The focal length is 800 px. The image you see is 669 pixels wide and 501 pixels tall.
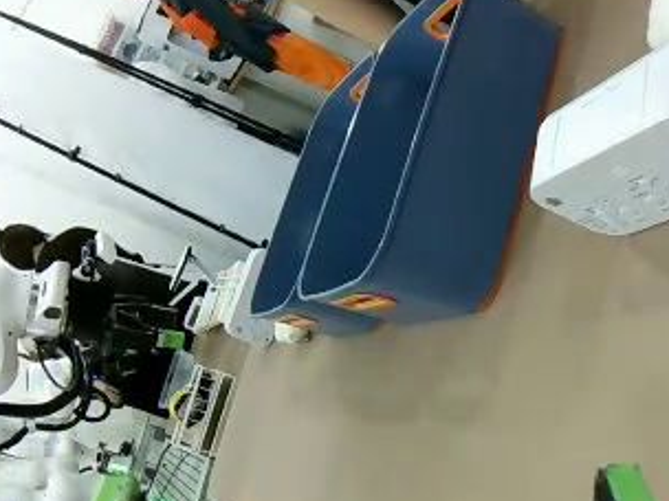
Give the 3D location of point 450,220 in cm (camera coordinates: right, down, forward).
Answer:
(7.9, -2.1, 54.4)

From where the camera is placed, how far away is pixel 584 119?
1.237ft

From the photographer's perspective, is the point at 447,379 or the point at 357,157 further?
the point at 357,157

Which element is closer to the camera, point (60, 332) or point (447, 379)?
point (447, 379)

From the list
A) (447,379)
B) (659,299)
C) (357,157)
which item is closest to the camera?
(659,299)

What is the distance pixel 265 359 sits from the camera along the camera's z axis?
1.189m

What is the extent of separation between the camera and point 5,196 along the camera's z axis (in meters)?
4.064

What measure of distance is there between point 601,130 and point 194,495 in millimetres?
2057

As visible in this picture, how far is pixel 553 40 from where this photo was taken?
1.950 feet

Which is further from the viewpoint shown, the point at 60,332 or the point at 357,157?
the point at 60,332

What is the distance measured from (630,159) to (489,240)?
21.1 centimetres

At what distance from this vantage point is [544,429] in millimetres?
442

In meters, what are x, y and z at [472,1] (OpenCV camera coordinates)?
(0.099, -0.187, 0.568)

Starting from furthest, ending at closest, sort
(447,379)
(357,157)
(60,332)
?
(60,332)
(357,157)
(447,379)

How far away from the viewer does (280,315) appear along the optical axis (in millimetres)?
797

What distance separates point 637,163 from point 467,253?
8.19 inches

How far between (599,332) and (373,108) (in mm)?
384

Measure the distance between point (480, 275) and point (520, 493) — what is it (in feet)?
0.553

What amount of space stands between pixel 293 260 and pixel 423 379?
316mm

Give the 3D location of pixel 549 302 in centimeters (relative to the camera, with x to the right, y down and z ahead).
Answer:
(13.5, 3.3, 48.9)

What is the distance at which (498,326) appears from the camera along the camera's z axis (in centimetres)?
54.1

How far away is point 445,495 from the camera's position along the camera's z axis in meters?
0.525

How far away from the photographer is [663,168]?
1.145ft
